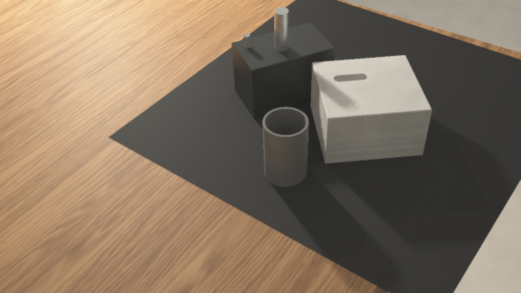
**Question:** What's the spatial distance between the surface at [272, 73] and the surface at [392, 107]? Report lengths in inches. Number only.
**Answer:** 4

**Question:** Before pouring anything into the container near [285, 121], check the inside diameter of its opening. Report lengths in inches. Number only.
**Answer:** 1

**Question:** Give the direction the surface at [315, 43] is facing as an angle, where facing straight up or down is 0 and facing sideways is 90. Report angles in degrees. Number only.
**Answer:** 0

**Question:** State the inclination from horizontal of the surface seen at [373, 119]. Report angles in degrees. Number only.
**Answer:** 89

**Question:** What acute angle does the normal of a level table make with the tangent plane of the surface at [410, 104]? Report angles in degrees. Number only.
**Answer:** 90

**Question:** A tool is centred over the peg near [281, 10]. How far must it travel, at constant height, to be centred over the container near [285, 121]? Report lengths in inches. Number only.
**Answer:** 3

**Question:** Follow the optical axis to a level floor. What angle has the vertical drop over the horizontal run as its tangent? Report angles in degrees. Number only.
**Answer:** 42

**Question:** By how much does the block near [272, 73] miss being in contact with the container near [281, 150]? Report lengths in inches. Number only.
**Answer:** 2

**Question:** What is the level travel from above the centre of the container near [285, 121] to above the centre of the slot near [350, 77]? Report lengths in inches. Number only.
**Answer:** 3

